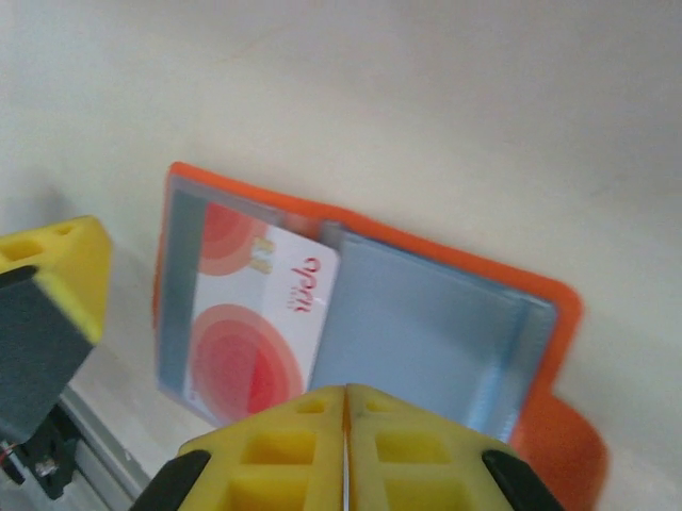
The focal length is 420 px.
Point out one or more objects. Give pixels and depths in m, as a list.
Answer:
- card holder [426,331]: 0.121 m

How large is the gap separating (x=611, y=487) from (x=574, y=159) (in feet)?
0.275

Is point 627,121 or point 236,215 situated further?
point 236,215

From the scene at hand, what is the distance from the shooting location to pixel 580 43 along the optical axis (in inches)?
3.71

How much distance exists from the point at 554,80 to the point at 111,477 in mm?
308

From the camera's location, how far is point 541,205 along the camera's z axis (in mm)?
104

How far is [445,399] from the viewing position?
0.403 feet

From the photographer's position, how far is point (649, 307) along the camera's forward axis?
9.6cm

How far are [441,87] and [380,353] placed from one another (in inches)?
3.10

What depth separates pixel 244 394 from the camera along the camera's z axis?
15.8 centimetres

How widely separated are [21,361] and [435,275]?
11.8cm

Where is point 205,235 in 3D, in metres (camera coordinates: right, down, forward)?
(-0.049, -0.007, 0.154)

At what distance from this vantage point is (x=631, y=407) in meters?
0.101

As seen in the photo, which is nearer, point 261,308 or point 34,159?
point 261,308

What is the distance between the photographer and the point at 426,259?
0.399ft

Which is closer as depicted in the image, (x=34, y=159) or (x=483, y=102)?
(x=483, y=102)

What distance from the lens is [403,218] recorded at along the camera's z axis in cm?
12.5

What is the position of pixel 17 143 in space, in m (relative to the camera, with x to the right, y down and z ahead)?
(-0.192, -0.067, 0.247)
